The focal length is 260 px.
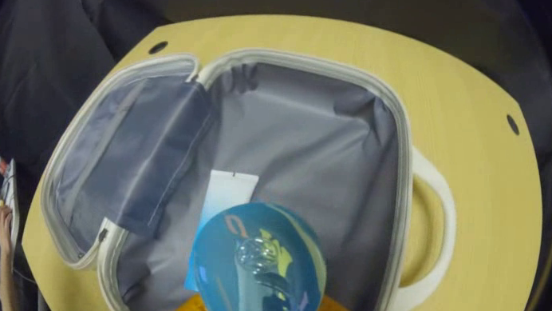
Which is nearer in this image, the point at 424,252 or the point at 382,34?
the point at 424,252

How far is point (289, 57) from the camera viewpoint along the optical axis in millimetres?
289

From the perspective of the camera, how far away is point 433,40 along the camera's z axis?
483 mm

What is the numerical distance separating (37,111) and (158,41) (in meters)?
0.46

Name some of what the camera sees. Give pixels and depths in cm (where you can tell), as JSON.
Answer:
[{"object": "white-and-blue tube", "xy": [227, 193]}, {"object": "blue cap", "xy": [258, 273]}, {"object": "suitcase", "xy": [297, 120], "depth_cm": 32.1}, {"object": "wooden table", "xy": [481, 145]}, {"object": "white handle", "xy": [435, 232], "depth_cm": 25.6}]

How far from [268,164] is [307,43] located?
0.32m

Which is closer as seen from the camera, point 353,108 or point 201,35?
point 353,108

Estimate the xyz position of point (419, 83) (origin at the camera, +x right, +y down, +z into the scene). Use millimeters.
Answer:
(245, -148, 388)

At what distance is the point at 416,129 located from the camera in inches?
13.19

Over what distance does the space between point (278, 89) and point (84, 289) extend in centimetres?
41.7

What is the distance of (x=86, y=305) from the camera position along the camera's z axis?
234 millimetres

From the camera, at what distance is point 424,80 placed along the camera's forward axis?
39.2 cm

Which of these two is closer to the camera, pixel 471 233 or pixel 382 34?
pixel 471 233

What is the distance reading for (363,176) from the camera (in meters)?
0.27

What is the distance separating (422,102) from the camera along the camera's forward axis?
1.192ft

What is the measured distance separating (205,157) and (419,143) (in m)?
0.28

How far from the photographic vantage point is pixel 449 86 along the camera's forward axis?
381 millimetres

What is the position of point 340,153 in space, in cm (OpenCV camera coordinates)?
(7.4, -0.4, 29.5)
